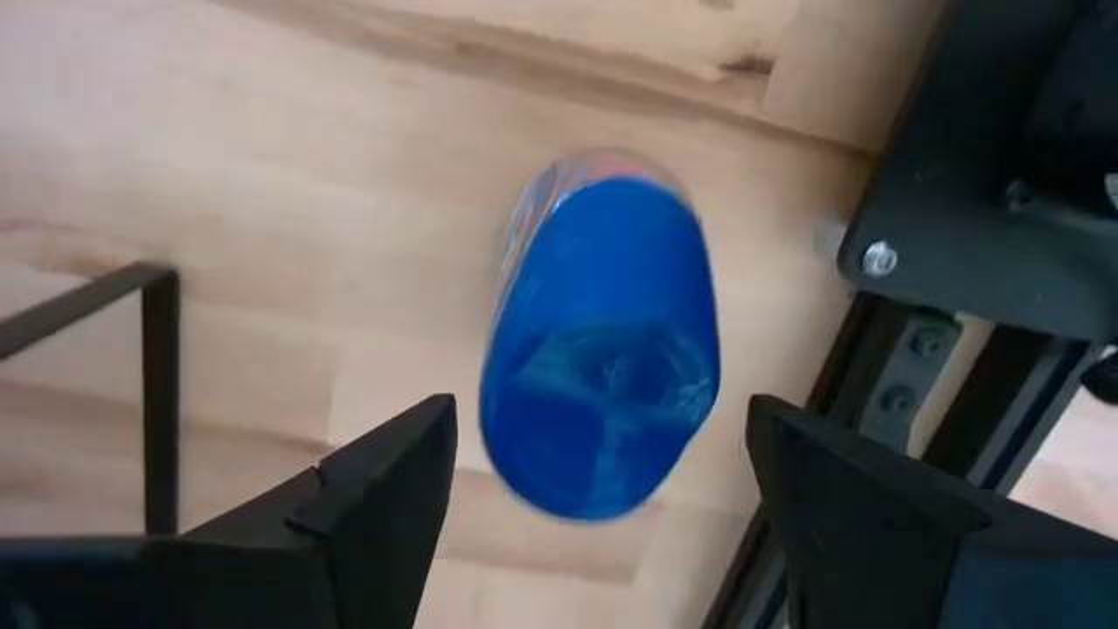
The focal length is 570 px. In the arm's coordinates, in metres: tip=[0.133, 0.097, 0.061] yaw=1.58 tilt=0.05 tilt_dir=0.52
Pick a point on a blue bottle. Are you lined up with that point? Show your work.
Blue bottle: at (600, 350)
Going straight down, the gripper lands at: (610, 415)
Error right in the picture ≈ -0.004 m
Error up in the picture ≈ 0.021 m
Picture right, in the arm's axes = (cos(yaw), sin(yaw)) = (cos(1.58), sin(1.58)) = (-0.009, 1.000)
Picture up, in the arm's axes = (-sin(yaw), cos(yaw)) = (-1.000, -0.009)
Move = error right × picture right + error up × picture up = -0.004 × (-0.009, 1.000) + 0.021 × (-1.000, -0.009) = (-0.021, -0.004) m
Target = tip + move = (0.133, 0.097) + (-0.021, -0.004) = (0.112, 0.093) m
Distance to move = √((-0.021)² + (-0.004)²) = 0.021 m
Lined up (within 0.02 m)? 0.021 ≥ 0.02, so no
